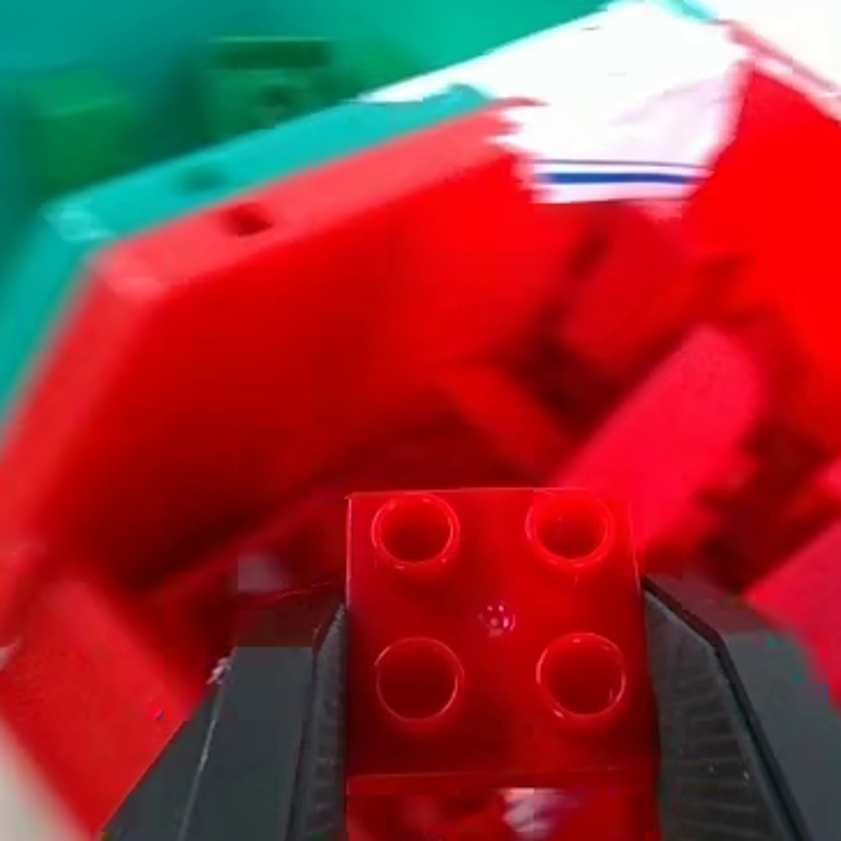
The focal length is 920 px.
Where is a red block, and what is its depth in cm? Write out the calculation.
Location: (493, 638)
Opposite edges: (496, 488), (500, 781)
Span in pixels = √((500 − 496)² + (781 − 488)²) = 293 px
Actual span ≈ 3.0 cm
Distance from the camera = focal length × actual span / span in pixels = 920 × 3.0 / 293 = 9.4 cm
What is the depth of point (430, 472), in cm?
16.4
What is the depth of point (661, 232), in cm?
16.9
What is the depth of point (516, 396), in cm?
17.1
